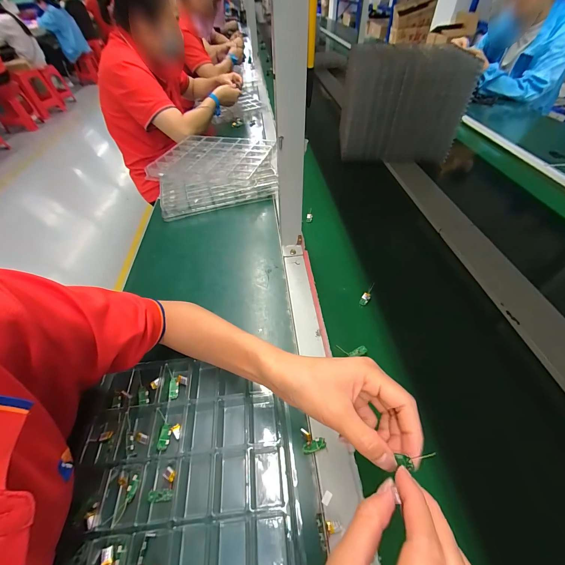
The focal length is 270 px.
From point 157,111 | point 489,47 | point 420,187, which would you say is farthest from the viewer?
point 489,47

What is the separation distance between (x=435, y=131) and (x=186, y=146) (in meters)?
0.660

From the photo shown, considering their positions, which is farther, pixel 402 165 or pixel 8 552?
pixel 402 165

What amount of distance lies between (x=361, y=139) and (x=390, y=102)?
0.119 m

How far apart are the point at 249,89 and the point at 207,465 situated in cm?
151.7

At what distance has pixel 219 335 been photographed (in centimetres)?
29.7

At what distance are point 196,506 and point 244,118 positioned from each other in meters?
1.138

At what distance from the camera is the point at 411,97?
0.650 metres

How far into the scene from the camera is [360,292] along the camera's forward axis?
47.7 cm

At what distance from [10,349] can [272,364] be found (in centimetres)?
20.7

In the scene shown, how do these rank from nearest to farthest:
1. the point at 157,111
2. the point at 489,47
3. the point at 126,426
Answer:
the point at 126,426 < the point at 157,111 < the point at 489,47

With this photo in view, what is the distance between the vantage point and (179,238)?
0.586 m

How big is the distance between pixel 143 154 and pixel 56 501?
1.029 m

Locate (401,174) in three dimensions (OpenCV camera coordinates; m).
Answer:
(0.343, -0.312, 0.771)

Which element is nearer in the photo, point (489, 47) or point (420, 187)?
point (420, 187)

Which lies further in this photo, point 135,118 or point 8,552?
point 135,118

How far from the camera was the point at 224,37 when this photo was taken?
183.3 centimetres

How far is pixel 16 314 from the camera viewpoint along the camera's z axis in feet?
0.680

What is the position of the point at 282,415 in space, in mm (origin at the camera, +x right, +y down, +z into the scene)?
(0, 167, 337)

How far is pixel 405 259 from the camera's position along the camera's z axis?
798mm

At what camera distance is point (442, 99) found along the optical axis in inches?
24.17

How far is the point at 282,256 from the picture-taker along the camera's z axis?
528 mm

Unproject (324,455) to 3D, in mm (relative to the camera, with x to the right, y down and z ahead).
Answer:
(49, 201, 311)
